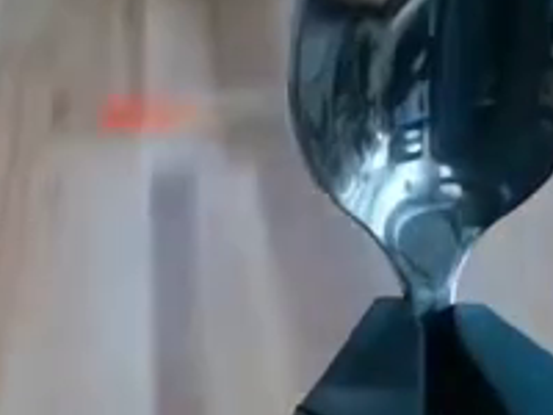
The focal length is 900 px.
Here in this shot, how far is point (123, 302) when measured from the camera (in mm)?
325

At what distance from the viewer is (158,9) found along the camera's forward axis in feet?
1.608

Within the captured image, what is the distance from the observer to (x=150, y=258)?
34.2cm

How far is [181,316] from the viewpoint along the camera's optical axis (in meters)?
0.319

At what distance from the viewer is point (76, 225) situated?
0.358 meters

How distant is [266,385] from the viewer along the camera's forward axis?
29.4 centimetres

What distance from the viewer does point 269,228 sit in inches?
13.84

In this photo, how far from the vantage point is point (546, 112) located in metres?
0.105

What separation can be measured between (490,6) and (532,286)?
235mm

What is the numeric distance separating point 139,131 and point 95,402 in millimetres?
147

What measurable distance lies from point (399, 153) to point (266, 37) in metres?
0.366

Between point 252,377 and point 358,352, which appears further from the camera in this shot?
point 252,377

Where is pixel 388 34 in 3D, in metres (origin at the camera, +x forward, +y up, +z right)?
(0.105, 0.021, 0.013)

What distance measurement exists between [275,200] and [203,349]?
8.1 cm

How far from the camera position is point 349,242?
1.132 feet

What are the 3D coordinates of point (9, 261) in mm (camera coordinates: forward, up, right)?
(344, -20, -98)

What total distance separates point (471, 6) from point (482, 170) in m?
0.020

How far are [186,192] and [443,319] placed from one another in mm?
280

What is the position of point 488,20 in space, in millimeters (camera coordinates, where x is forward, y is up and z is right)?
(103, 22, 25)
